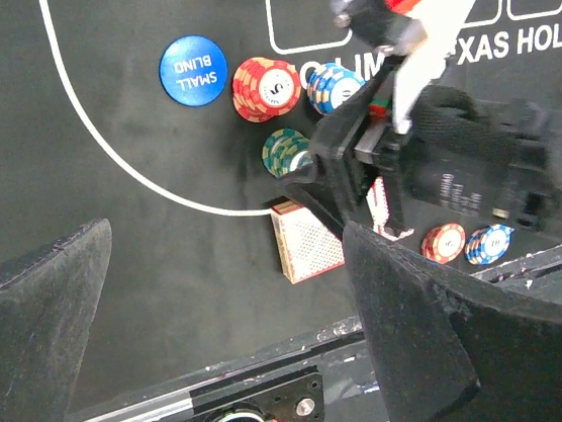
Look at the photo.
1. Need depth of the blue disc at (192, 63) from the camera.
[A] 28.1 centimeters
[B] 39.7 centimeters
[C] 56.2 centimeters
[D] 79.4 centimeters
A
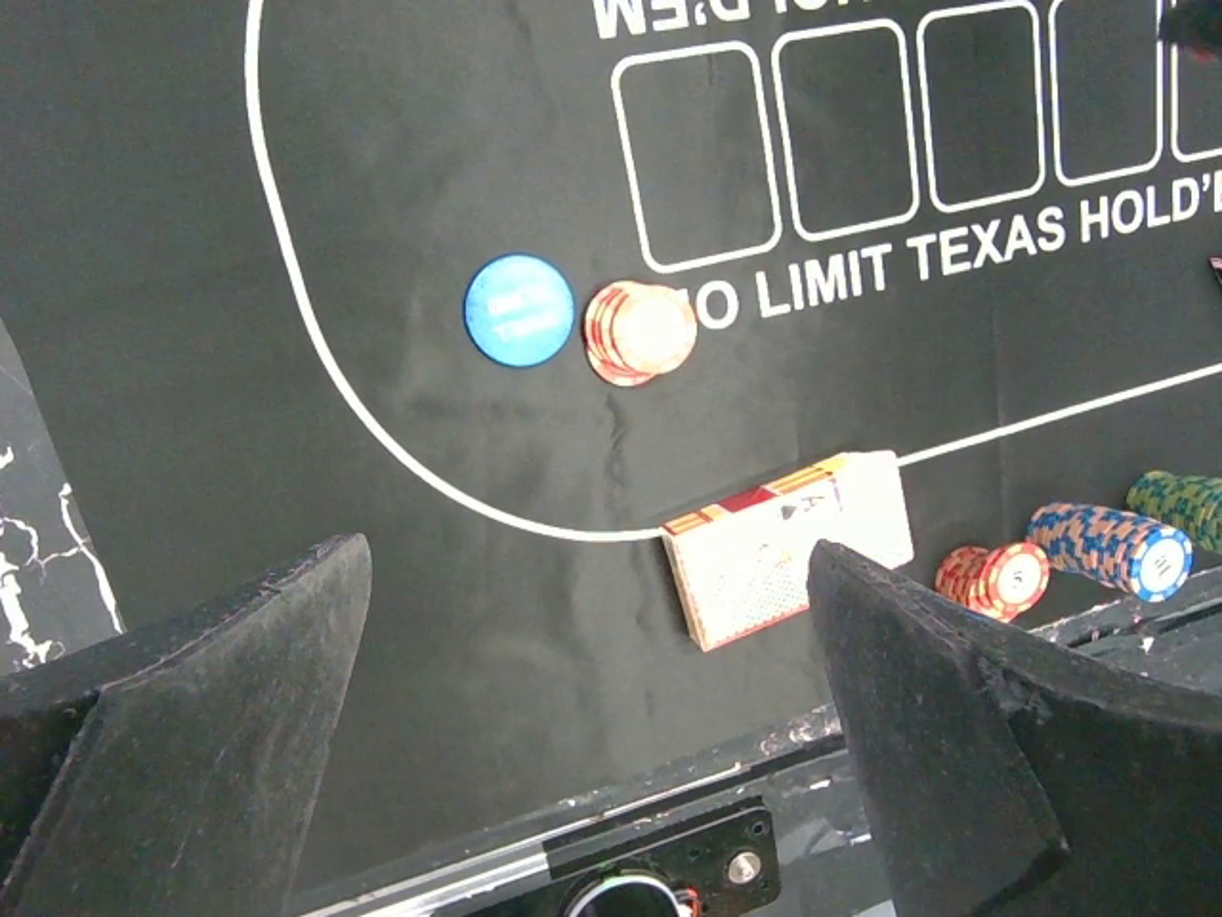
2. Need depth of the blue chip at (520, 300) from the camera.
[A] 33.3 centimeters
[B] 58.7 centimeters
A
